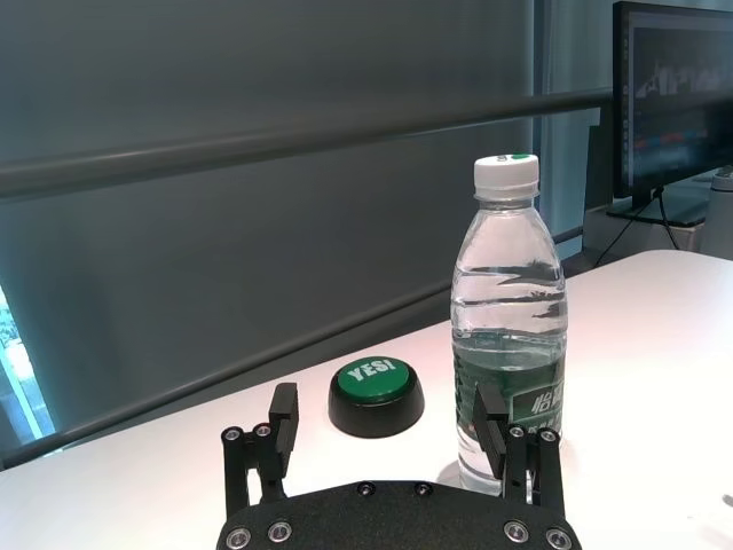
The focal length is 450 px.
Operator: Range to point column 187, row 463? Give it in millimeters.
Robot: It's about 360 millimeters away.
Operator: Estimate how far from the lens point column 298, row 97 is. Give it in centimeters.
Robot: 92.2 centimeters, roughly.
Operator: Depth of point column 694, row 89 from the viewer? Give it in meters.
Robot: It's roughly 1.002 meters from the lens.
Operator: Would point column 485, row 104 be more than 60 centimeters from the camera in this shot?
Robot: Yes.
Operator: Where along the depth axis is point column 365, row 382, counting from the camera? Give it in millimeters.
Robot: I'd estimate 378 millimeters.
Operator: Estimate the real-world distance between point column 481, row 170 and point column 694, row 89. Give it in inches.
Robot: roughly 43.6 inches
